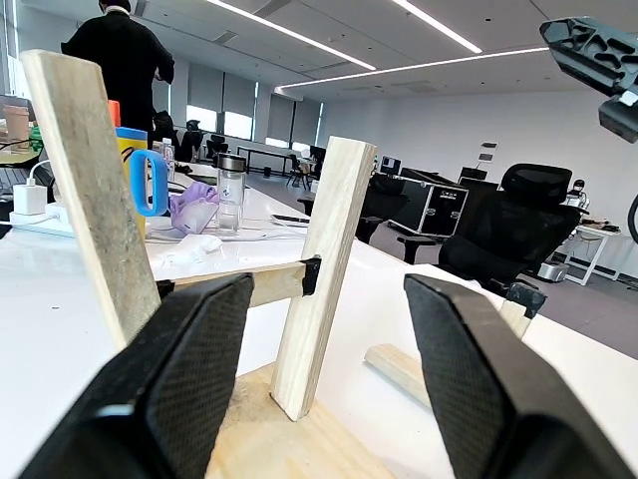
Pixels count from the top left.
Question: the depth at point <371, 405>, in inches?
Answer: The distance from the camera to point <371, 405> is 11.7 in.

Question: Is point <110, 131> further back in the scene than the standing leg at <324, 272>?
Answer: No.

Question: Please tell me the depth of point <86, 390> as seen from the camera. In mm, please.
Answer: The estimated depth of point <86, 390> from the camera is 51 mm.

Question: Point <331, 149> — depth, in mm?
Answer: From the lens, point <331, 149> is about 230 mm away.

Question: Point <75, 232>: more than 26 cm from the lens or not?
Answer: No.

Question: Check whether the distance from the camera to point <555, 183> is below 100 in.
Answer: Yes.

